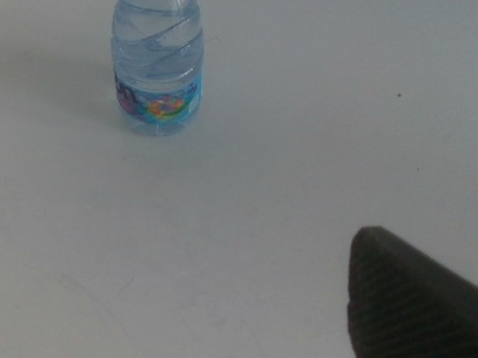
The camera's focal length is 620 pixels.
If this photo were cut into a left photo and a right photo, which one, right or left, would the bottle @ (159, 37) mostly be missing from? right
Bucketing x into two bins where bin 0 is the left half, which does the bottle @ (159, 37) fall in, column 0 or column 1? column 0
